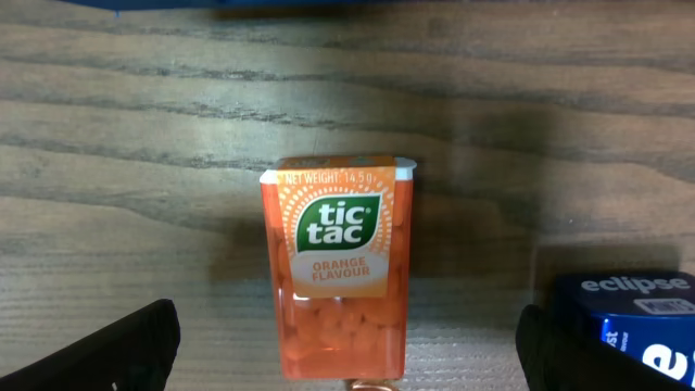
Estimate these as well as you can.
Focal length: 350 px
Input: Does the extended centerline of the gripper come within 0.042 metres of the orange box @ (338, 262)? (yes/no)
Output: yes
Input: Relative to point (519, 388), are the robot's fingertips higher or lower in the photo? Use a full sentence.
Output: In the photo, the robot's fingertips appear higher than point (519, 388).
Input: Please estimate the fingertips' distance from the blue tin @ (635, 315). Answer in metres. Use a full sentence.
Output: The blue tin @ (635, 315) is located 0.07 metres from the end effector's fingertips.
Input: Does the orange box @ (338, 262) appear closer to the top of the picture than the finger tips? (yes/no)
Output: Yes.
